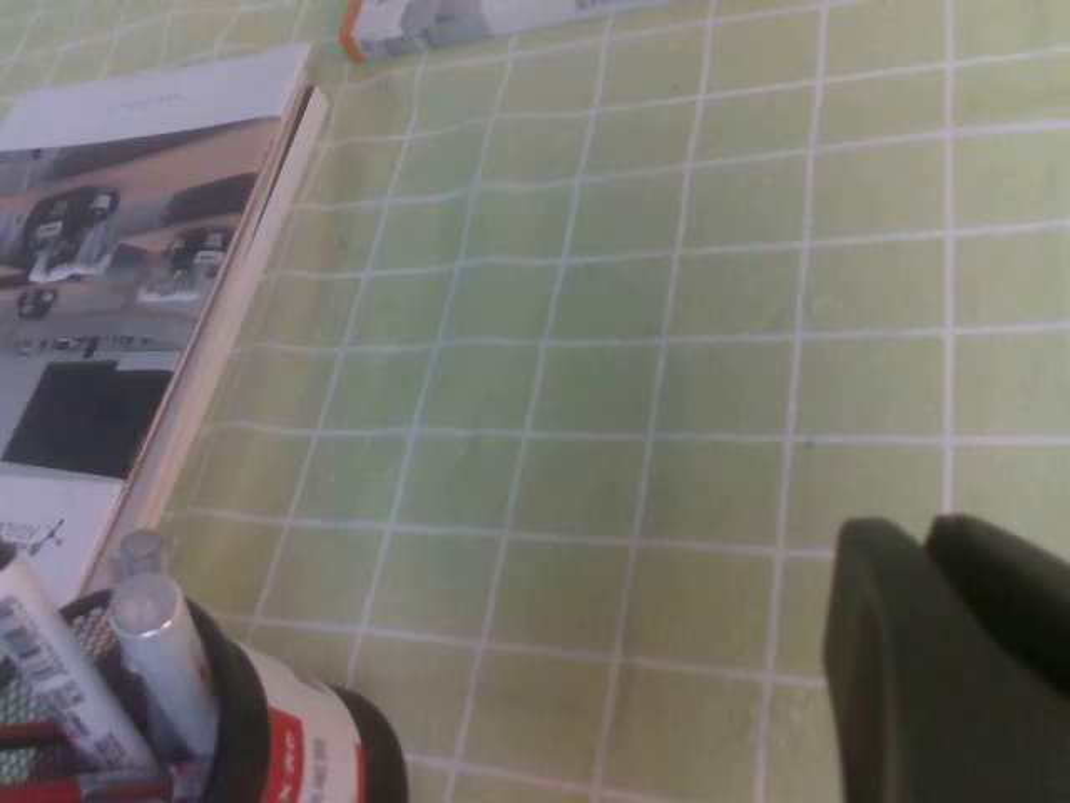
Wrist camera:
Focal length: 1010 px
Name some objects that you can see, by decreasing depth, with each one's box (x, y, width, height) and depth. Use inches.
- white marker pen: [0, 544, 155, 226], 9.6 in
- white marker pen: [109, 574, 108, 184], 8.8 in

